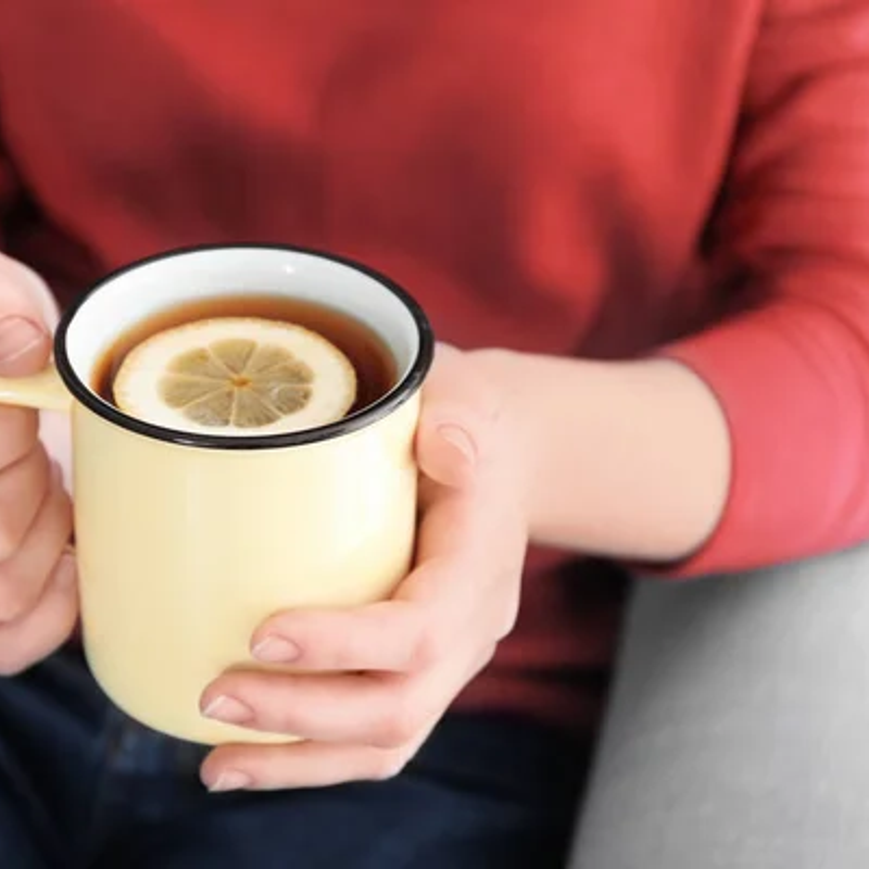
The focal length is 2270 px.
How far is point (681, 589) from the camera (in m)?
0.689
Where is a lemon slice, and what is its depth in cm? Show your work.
Location: (235, 379)
Opposite edges: (116, 379), (355, 379)
Size in the image = 355 - 116 = 239 px
Real size ≈ 5.5 cm
Distance from the camera = focal length · real size / size in the image = 2270 · 5.5 / 239 = 52.2 cm
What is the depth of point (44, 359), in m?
0.534
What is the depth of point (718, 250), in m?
0.731
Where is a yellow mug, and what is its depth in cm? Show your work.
Location: (218, 489)
Opposite edges: (148, 724), (300, 250)
Size in the image = √((300 - 148)² + (724 - 250)²) = 498 px
Real size ≈ 11.4 cm
Distance from the camera = focal length · real size / size in the image = 2270 · 11.4 / 498 = 52.0 cm
